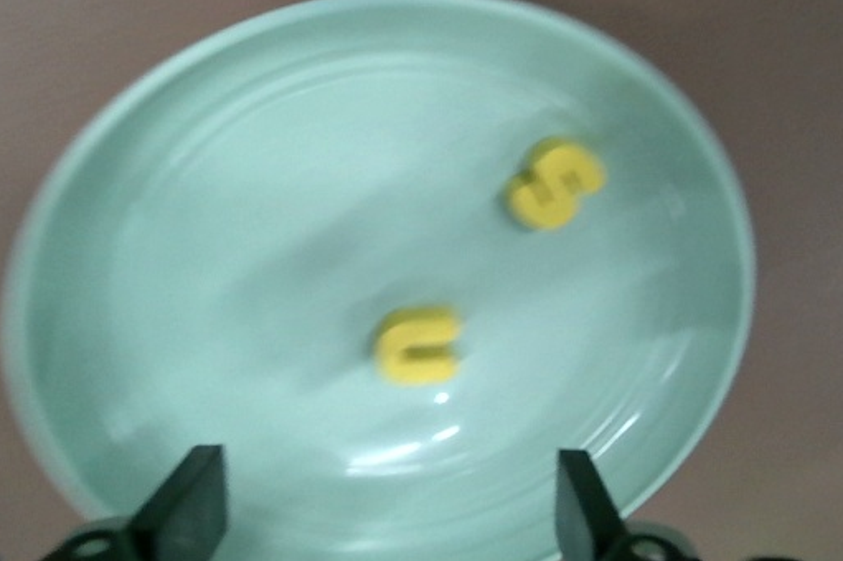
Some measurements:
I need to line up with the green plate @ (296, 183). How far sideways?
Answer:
Left 2.6 cm
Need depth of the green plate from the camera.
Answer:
16.7 cm
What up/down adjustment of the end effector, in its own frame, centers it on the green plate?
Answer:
Up 7.3 cm
